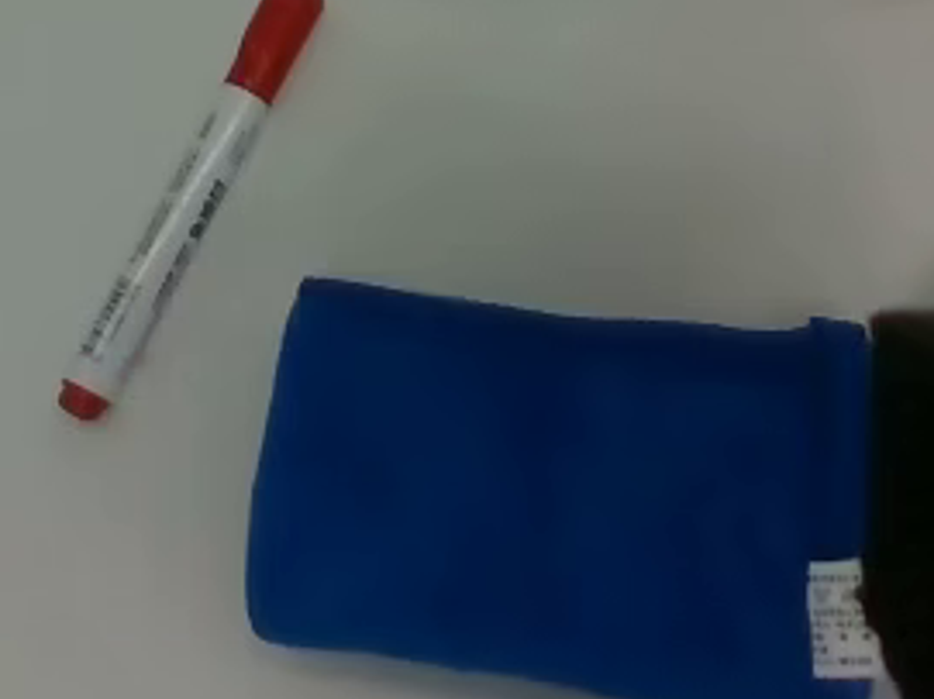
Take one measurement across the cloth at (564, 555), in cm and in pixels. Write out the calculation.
Real span ≈ 10.0 cm
Edge pixels: (554, 684), (584, 321)
Span in pixels = √((584 − 554)² + (684 − 321)²) = 364 px
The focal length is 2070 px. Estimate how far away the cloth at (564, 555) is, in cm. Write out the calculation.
Depth = focal length × real span / span in pixels = 2070 × 10.0 / 364 = 56.9 cm
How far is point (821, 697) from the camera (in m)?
0.50
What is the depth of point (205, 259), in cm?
67.7
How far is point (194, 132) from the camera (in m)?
0.71
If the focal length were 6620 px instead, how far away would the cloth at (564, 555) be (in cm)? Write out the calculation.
Depth = focal length × real span / span in pixels = 6620 × 10.0 / 364 = 181.9 cm
